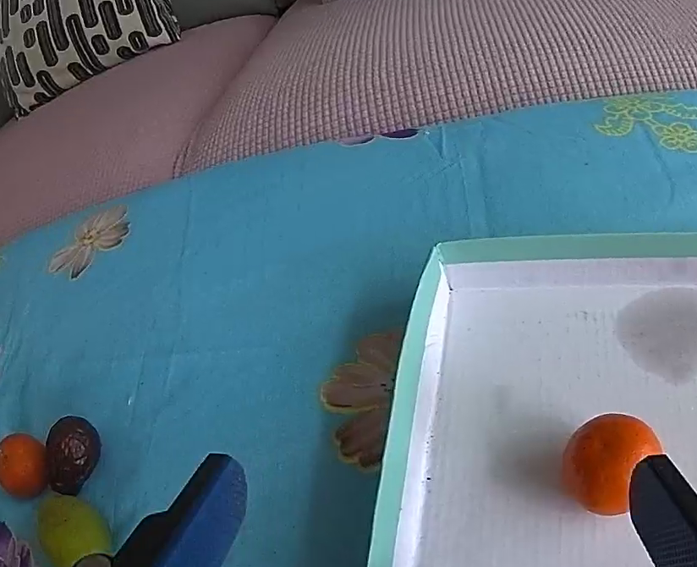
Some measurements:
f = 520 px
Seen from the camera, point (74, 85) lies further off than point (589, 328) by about 565 mm.
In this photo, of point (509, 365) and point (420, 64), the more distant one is point (420, 64).
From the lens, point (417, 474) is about 191 mm away.
